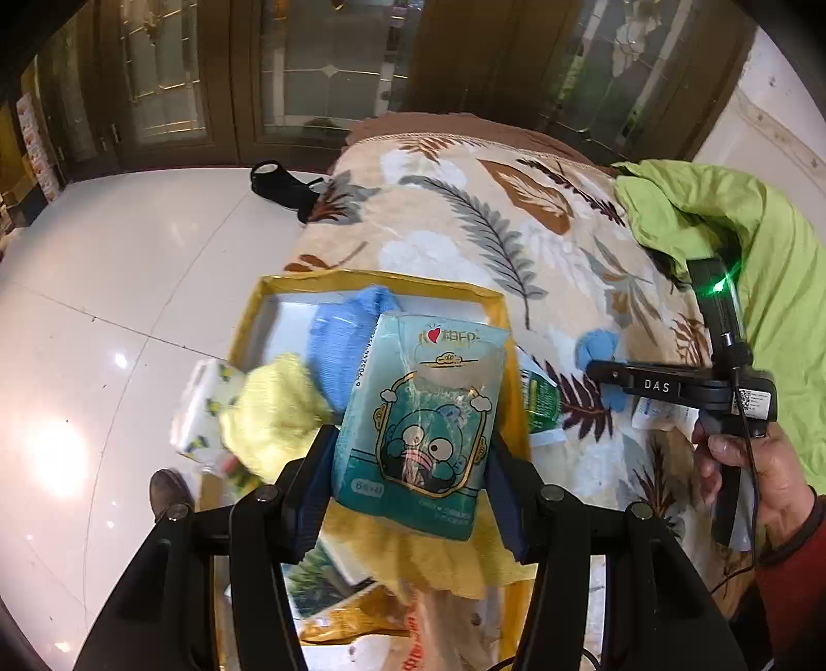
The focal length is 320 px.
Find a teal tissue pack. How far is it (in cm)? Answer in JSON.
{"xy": [420, 428], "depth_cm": 10.4}
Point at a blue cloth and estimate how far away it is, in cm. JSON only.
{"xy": [598, 346], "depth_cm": 26.2}
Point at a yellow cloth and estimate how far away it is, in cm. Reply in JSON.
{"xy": [279, 413], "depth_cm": 13.8}
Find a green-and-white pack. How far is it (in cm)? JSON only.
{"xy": [539, 403], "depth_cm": 22.9}
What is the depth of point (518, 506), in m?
0.073
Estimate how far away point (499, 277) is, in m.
0.300
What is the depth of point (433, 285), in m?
0.223
